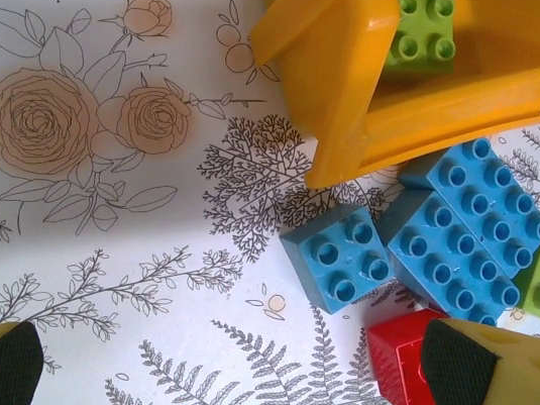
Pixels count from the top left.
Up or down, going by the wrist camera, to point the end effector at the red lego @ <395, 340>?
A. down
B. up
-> A.
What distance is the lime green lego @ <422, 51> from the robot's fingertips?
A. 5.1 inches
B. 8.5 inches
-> A.
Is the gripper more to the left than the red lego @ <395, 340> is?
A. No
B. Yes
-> B.
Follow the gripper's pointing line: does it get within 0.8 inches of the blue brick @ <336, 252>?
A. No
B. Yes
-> A.
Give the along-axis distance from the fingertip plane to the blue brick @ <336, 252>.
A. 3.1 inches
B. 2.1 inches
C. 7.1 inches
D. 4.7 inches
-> B.
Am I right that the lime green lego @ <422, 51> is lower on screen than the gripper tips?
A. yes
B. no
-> B.
